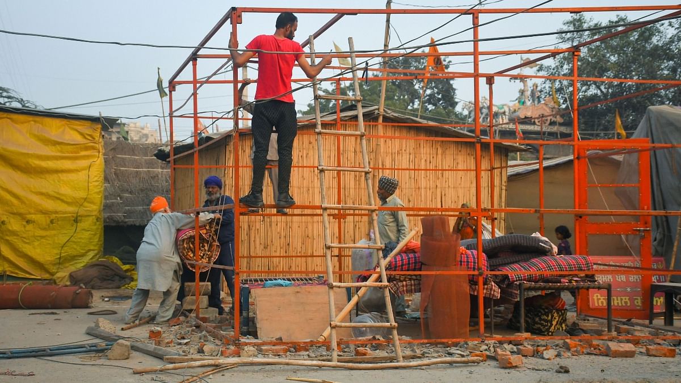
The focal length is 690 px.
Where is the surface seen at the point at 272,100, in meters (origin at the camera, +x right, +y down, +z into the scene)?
(-0.64, -0.86, 6.53)

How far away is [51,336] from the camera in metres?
7.19

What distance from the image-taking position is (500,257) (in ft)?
23.9

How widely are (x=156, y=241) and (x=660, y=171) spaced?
323 inches

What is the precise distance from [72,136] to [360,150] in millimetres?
5211

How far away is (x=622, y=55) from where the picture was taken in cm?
2341

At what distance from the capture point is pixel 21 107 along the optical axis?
473 inches

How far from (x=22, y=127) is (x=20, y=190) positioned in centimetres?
111

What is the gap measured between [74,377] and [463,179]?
920cm

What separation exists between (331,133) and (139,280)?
3.29 metres

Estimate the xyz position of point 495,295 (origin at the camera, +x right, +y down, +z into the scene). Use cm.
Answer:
(159, 106, 704)

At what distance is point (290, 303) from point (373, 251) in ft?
4.39

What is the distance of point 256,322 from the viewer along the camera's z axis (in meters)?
6.73

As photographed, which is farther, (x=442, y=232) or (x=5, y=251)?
(x=5, y=251)

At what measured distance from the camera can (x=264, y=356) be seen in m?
6.00

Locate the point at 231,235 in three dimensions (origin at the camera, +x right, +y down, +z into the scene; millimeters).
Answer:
(-1407, 563, 8867)

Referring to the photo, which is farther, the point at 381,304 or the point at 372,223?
the point at 381,304

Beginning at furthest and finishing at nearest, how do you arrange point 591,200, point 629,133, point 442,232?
point 629,133 → point 591,200 → point 442,232

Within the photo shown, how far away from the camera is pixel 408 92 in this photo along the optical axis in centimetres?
3628

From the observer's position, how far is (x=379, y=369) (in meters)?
5.59

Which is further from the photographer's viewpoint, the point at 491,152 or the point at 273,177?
the point at 491,152

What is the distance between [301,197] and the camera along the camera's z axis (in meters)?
12.0

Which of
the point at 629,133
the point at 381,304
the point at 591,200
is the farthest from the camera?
the point at 629,133
